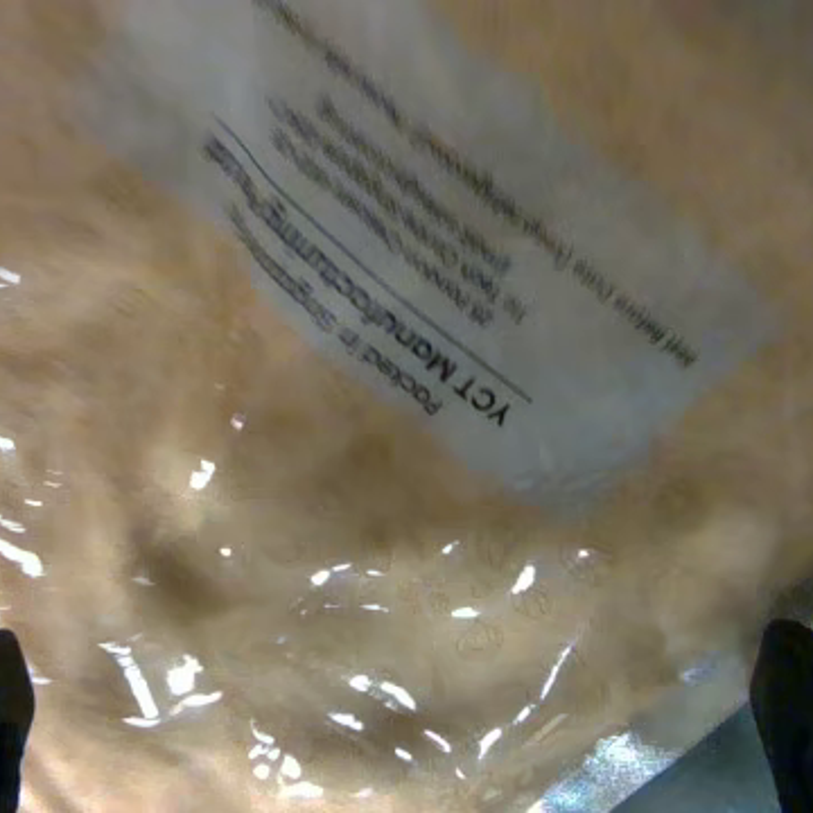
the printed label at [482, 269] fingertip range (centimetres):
5
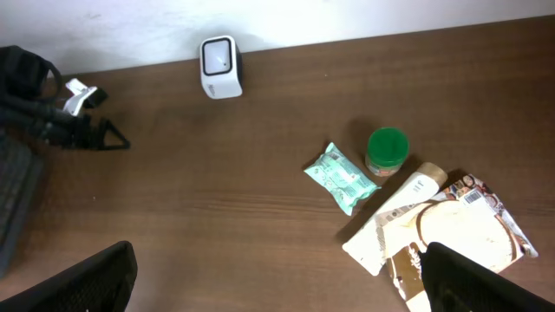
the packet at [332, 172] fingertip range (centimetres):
44
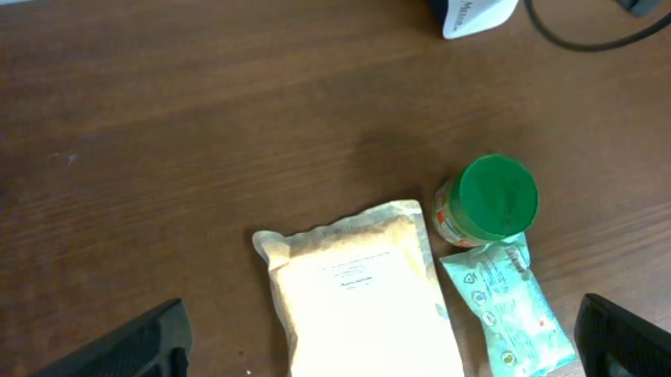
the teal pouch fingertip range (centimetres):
28
